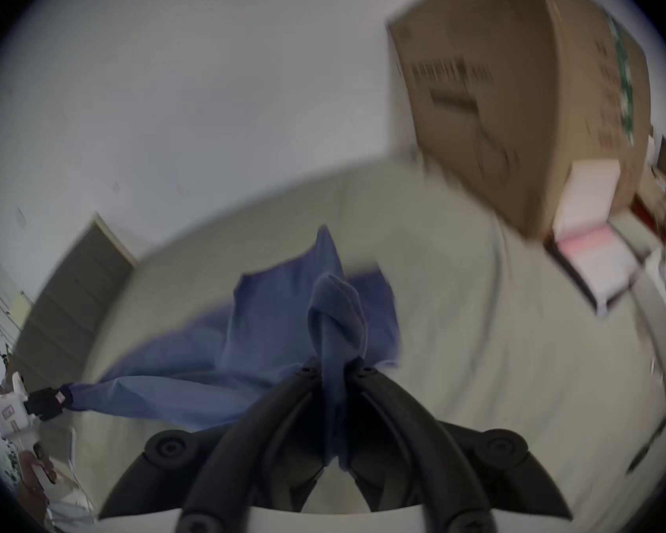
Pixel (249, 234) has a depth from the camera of 55 centimeters.
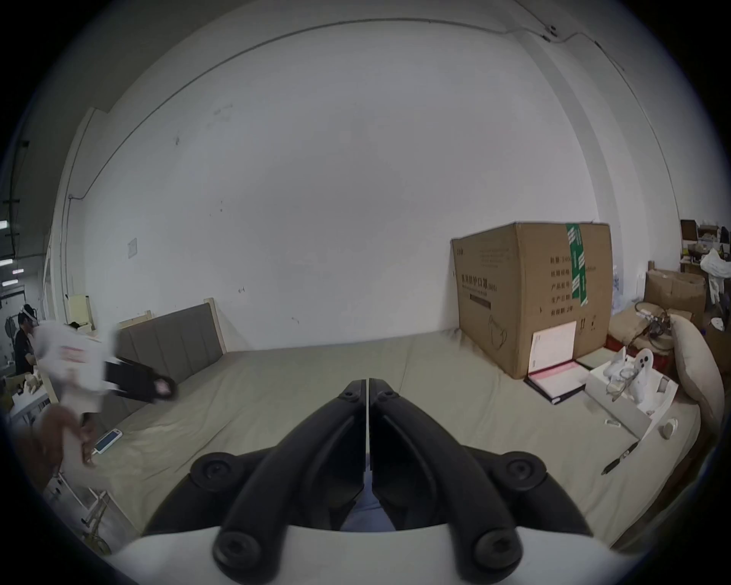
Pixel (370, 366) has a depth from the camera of 87 centimeters.
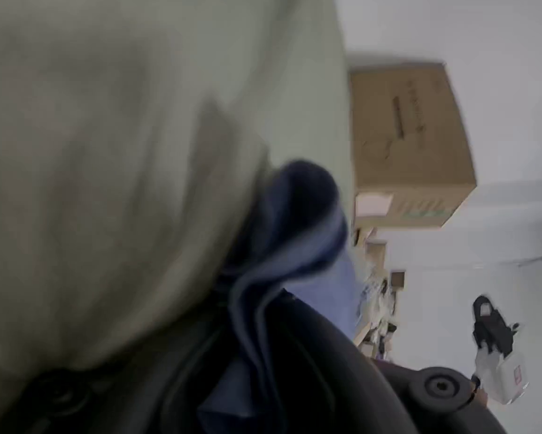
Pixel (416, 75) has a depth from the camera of 96 centimeters.
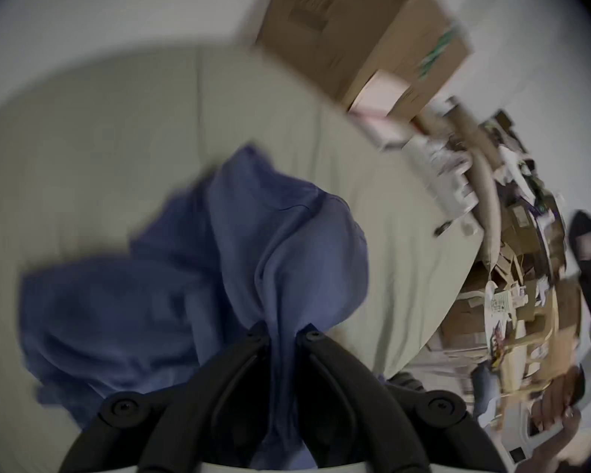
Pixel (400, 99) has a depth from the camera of 61 centimeters.
